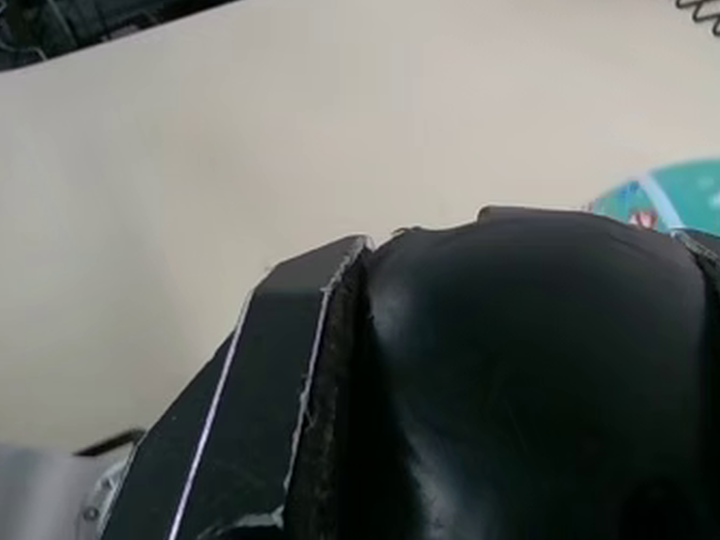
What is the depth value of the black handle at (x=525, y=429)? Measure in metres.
Maybe 0.069 metres.
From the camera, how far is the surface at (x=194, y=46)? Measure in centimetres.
79.2 centimetres or so.
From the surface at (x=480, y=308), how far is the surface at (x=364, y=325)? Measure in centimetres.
approx 1.2 centimetres
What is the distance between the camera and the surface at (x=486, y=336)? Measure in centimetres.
Maybe 7.4 centimetres.
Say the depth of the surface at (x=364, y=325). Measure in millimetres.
I'd estimate 81 millimetres.
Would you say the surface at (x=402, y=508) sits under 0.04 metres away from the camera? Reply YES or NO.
NO.
